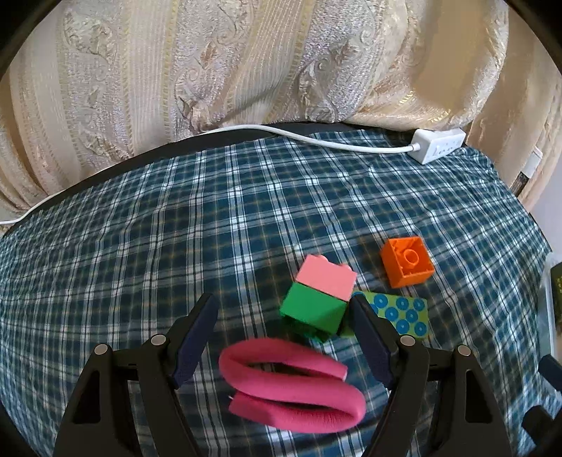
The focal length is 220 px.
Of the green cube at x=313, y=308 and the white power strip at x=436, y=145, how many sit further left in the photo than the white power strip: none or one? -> One.
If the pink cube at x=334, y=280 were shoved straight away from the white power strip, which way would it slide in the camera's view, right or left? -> Left.
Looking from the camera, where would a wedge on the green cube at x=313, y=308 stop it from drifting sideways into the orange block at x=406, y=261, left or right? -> Right.
